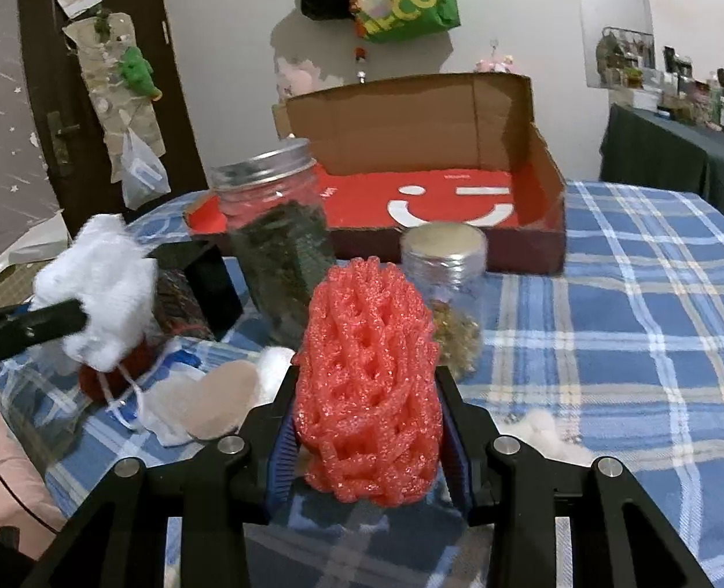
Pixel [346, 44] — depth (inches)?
Maybe 43.6 in.
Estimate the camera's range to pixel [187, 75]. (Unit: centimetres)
Looks like 135.2 cm.
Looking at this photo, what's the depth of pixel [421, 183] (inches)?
The camera is 17.7 in from pixel [421, 183].
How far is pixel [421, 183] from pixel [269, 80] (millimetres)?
It comes to 1216 mm.
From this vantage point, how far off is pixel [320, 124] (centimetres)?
Looks like 49.4 cm.
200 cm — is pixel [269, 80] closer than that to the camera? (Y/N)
Y
